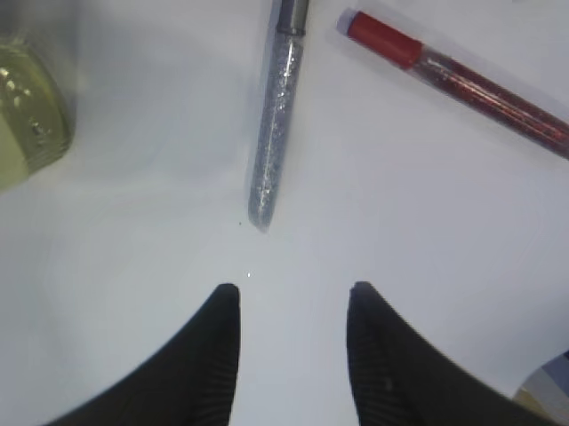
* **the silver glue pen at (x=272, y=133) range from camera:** 215 millimetres
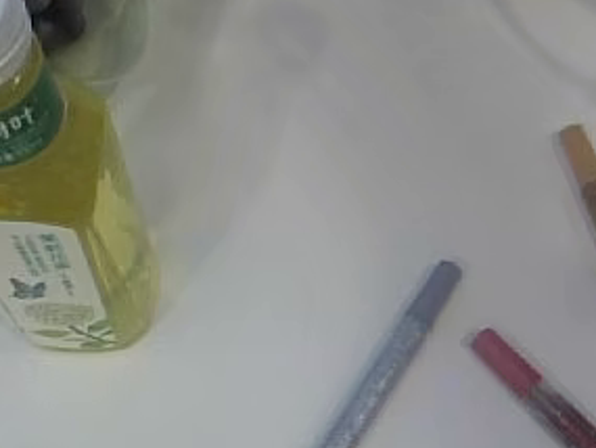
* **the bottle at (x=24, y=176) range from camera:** 338 millimetres
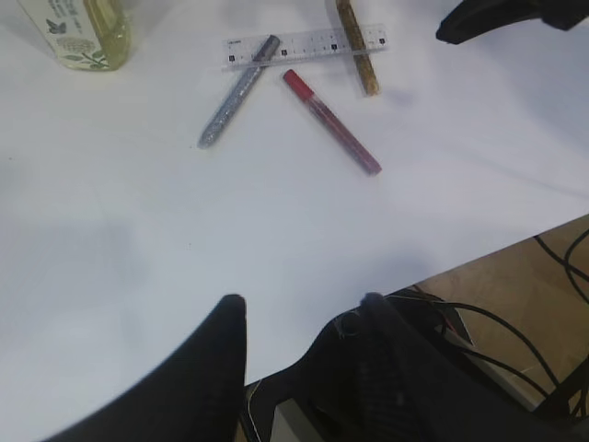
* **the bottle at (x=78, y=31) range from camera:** 348 millimetres
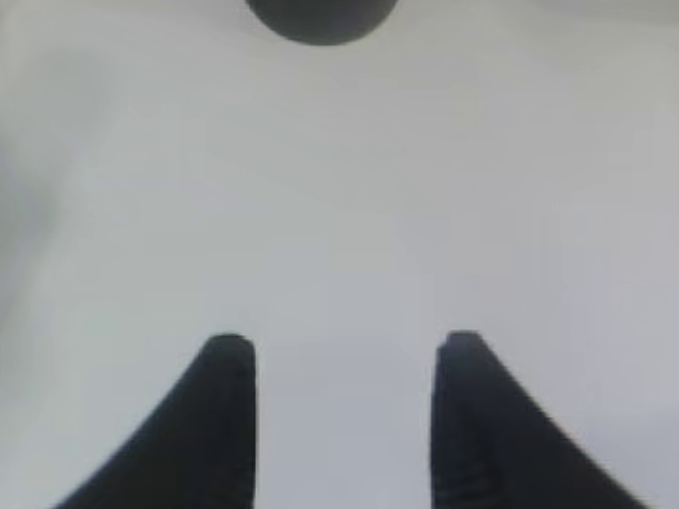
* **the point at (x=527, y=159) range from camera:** 433 millimetres
